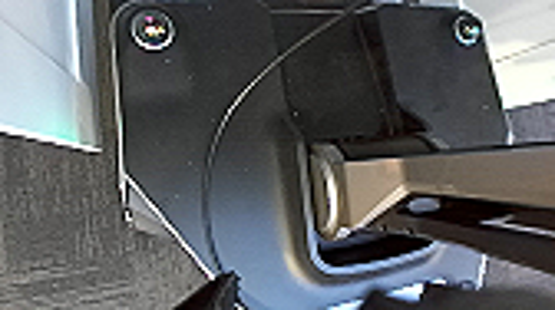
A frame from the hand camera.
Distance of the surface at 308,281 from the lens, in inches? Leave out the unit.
15.7

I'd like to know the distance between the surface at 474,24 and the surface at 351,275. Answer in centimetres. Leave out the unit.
50.0

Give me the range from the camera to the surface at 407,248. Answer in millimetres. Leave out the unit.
435

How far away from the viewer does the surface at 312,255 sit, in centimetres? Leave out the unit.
38.6

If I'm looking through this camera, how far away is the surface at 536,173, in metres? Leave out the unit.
0.161

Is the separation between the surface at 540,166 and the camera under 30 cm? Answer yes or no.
yes

